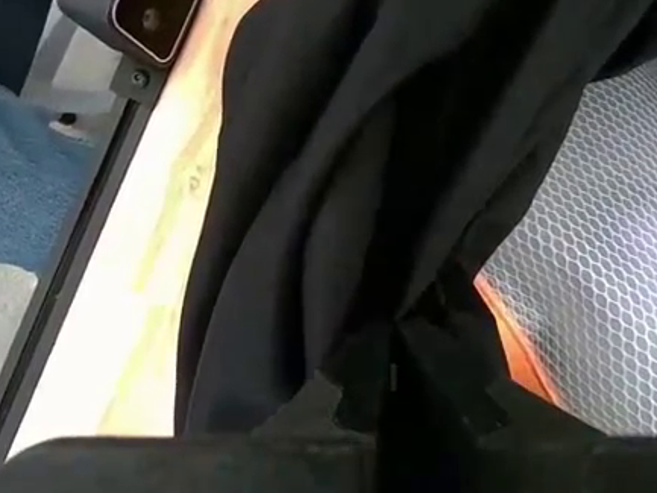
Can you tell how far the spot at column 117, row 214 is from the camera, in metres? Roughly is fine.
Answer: 0.24 metres
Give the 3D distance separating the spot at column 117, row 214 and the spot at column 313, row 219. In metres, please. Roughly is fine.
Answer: 0.16 metres
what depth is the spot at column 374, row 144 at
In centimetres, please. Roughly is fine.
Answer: 12 centimetres
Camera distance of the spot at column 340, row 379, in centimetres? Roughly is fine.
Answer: 7 centimetres
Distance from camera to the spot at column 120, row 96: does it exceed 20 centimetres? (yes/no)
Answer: yes
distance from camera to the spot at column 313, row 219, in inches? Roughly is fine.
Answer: 5 inches
